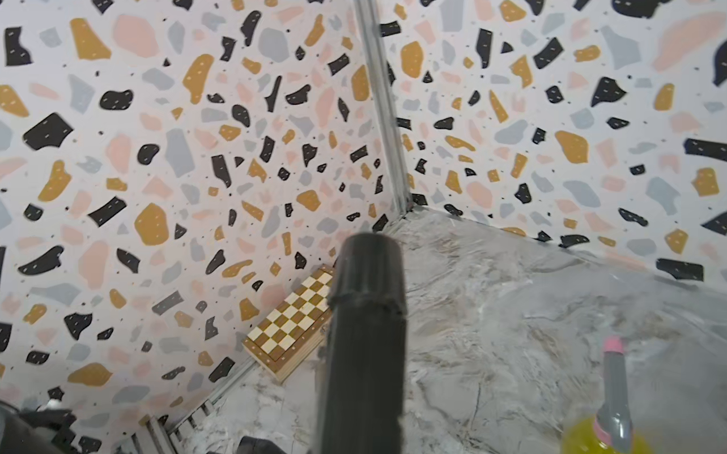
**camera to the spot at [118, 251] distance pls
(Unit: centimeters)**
55.9 centimeters

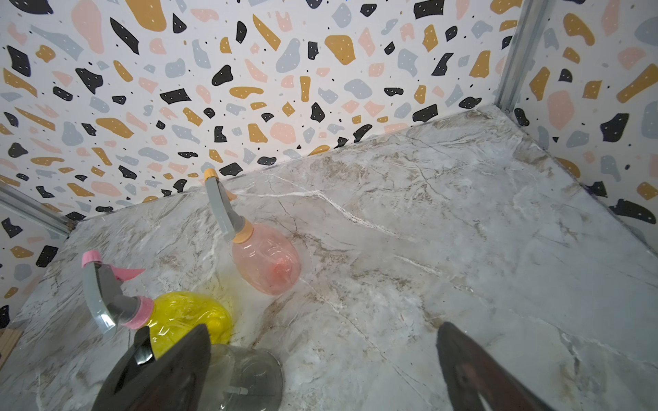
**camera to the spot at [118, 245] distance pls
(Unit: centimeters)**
54.7 centimeters

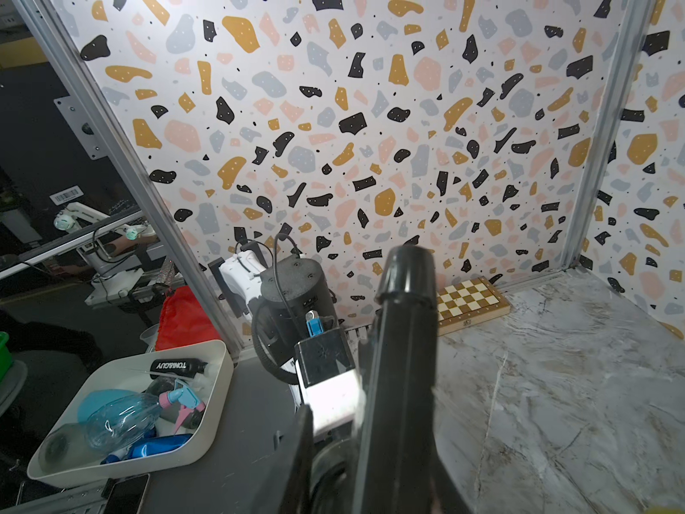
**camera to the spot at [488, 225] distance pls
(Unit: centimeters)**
77.0 centimeters

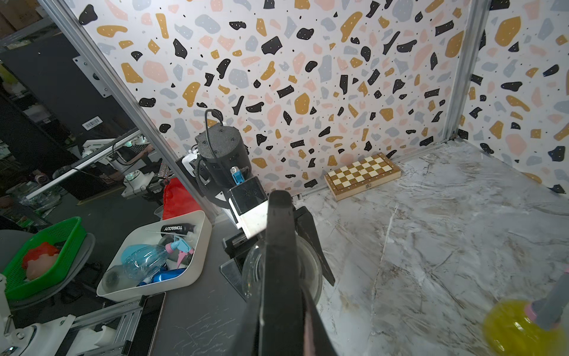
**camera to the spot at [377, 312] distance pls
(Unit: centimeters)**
45.8 centimeters

